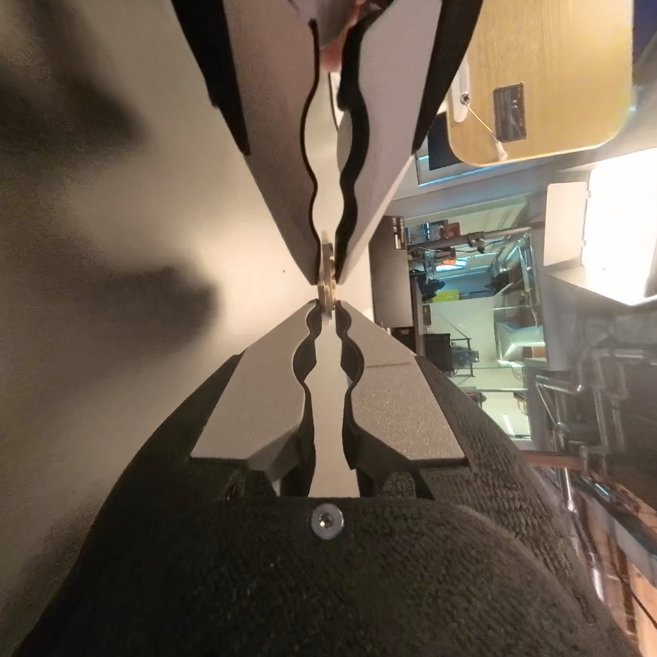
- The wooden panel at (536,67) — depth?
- 14.7in.
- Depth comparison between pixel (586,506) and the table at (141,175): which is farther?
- Pixel (586,506).
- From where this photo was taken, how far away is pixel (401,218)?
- 25.0in.
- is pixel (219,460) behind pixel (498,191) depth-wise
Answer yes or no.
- No.
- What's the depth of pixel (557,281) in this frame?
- 170.2in.
